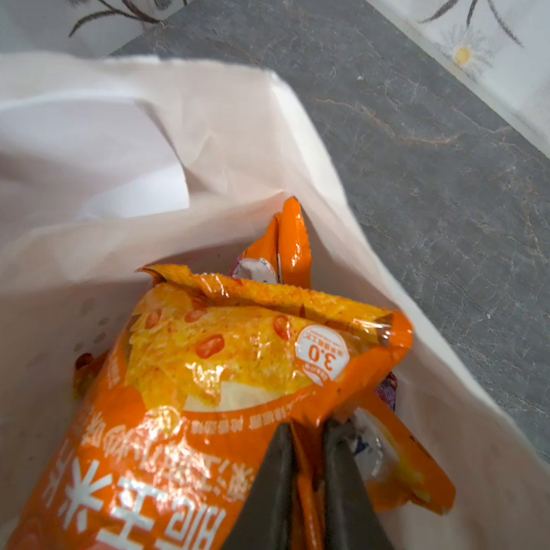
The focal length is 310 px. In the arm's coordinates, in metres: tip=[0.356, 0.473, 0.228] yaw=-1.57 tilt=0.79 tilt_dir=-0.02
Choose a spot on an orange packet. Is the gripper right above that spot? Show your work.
Orange packet: pixel (217, 362)
Going straight down, the gripper lands at: (303, 441)
Gap right in the picture ≈ -0.028 m
Gap up in the picture ≈ 0.021 m
Picture right, in the arm's axes = (cos(yaw), sin(yaw)) = (cos(-1.57), sin(-1.57)) = (0.001, -1.000)
Picture up, in the arm's axes = (-sin(yaw), cos(yaw)) = (1.000, 0.001)
Move = gap right · picture right + gap up · picture up = -0.028 · (0.001, -1.000) + 0.021 · (1.000, 0.001) = (0.021, 0.028) m
Goal = tip + move = (0.356, 0.473) + (0.021, 0.028) = (0.377, 0.501) m
Distance to move = √(0.021² + 0.028²) = 0.035 m
Lined up (within 0.02 m)? 0.035 ≥ 0.02, so no
